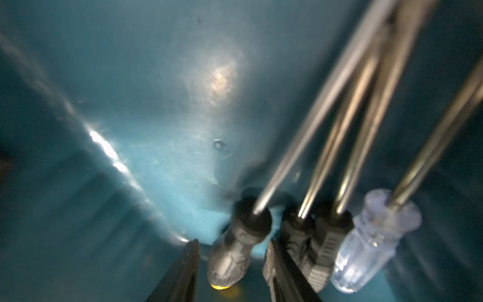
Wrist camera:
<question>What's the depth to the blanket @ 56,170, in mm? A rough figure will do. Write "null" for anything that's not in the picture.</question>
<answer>null</answer>
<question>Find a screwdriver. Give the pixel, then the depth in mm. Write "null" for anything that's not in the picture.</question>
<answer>235,251, 96 mm</answer>
